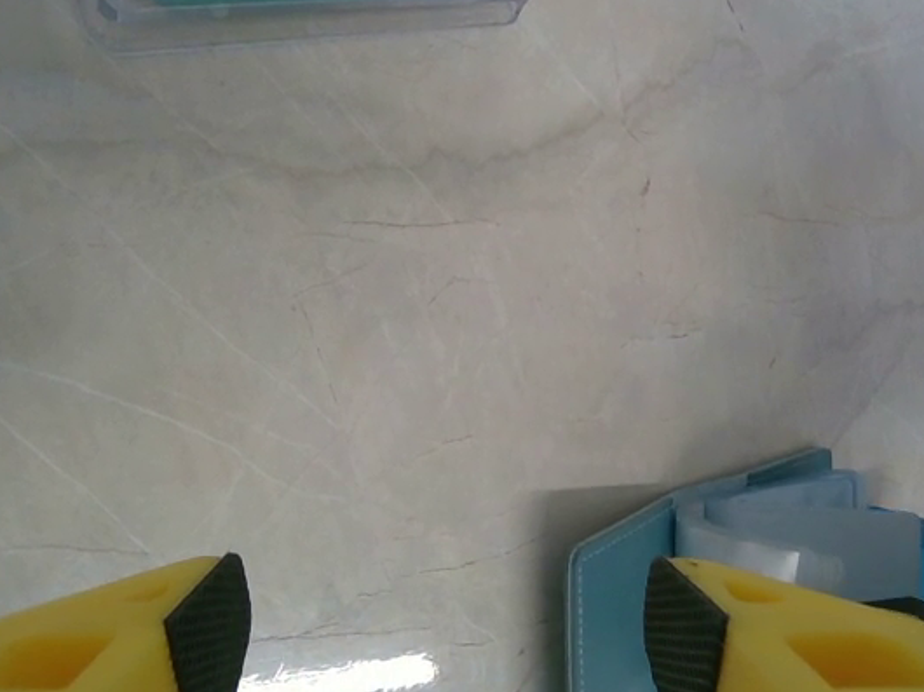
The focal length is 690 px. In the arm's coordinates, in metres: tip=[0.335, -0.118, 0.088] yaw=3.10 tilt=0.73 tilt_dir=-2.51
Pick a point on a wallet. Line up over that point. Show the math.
Wallet: pixel (618, 614)
Where the gripper would land: (262, 488)
Error right in the picture ≈ 0.102 m
Error up in the picture ≈ -0.051 m
Picture right, in the arm's axes = (cos(yaw), sin(yaw)) = (cos(3.10), sin(3.10)) = (-0.999, 0.042)
Picture up, in the arm's axes = (-sin(yaw), cos(yaw)) = (-0.042, -0.999)
Move = error right × picture right + error up × picture up = 0.102 × (-0.999, 0.042) + (-0.051) × (-0.042, -0.999) = (-0.100, 0.055) m
Goal = tip + move = (0.335, -0.118) + (-0.100, 0.055) = (0.235, -0.063) m
Length of the move = √((-0.100)² + 0.055²) = 0.114 m
Lined up before the move (within 0.02 m)? 0.114 ≥ 0.02, so no
